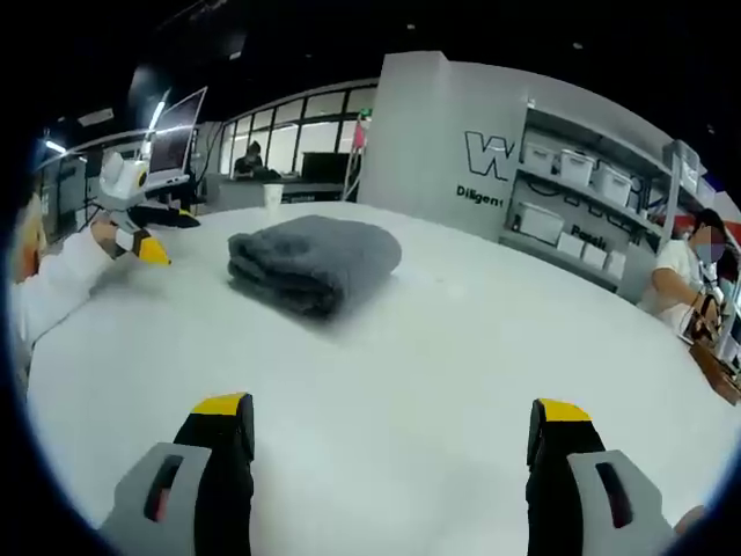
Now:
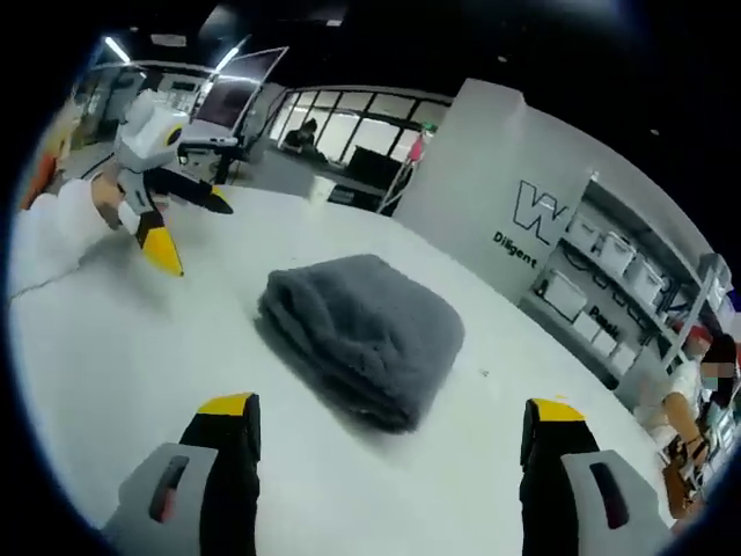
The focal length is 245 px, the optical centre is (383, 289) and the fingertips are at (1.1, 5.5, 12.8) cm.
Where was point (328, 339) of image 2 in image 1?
[275, 264]
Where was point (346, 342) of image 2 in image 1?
[285, 258]
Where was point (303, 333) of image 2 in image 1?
[257, 267]
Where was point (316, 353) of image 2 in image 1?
[268, 276]
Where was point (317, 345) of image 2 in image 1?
[268, 271]
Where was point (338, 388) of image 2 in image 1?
[288, 293]
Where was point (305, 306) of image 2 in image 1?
[254, 248]
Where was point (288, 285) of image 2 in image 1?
[242, 242]
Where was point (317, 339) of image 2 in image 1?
[267, 266]
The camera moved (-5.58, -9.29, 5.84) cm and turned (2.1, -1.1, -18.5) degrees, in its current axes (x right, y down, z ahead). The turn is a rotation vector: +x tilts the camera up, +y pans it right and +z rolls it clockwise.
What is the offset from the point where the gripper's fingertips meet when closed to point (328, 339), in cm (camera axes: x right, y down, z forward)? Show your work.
Same point in image 1: (275, 264)
Lens distortion: too large to triangulate
Depth ≈ 18.2 cm
Right of the camera ≈ -4.2 cm
Down from the camera ≈ 3.9 cm
From the fingertips = (right, down, depth) − fingertips = (-4.2, 3.9, 18.2) − (1.1, 5.5, 12.8) = (-5.3, -1.6, 5.4) cm
Between the fingers? no
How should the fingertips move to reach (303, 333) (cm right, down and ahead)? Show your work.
Same point in image 1: (257, 267)
Lens distortion: too large to triangulate
Depth ≈ 18.8 cm
Right of the camera ≈ -6.4 cm
Down from the camera ≈ 3.5 cm
From the fingertips = (right, down, depth) − fingertips = (-6.4, 3.5, 18.8) − (1.1, 5.5, 12.8) = (-7.5, -2.0, 6.0) cm
Between the fingers? no
